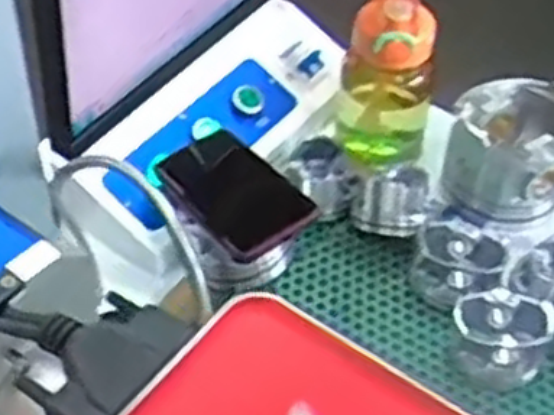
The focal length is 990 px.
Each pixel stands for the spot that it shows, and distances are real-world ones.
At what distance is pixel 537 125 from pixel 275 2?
0.29m

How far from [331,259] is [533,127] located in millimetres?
251

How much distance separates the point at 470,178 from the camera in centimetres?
92.4

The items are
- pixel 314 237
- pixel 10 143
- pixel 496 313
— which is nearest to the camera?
pixel 10 143

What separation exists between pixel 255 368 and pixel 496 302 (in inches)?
19.35

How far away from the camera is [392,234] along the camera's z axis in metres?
0.86

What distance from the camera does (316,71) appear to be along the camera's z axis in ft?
3.35

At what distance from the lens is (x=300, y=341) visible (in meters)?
0.35

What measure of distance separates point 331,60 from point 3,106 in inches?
21.36

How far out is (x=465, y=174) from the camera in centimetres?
92.2

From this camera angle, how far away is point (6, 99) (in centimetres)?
55.3

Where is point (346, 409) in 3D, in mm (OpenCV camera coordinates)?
(23, 67, 333)

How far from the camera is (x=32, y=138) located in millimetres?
587

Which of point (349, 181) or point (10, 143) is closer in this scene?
point (10, 143)

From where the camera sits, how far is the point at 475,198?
0.93m

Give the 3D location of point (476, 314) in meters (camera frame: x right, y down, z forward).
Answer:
(0.160, 0.086, 0.798)

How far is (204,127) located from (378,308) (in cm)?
23.4

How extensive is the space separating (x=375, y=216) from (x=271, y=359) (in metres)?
0.52

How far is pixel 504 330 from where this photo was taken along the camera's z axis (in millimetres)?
784

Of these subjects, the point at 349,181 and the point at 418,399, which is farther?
the point at 349,181

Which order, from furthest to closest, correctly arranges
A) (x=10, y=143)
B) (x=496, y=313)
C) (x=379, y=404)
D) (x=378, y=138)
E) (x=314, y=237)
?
1. (x=378, y=138)
2. (x=314, y=237)
3. (x=496, y=313)
4. (x=10, y=143)
5. (x=379, y=404)

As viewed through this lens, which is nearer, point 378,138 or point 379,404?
point 379,404

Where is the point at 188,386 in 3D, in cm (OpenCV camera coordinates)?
(-3.0, 6.0, 33.7)
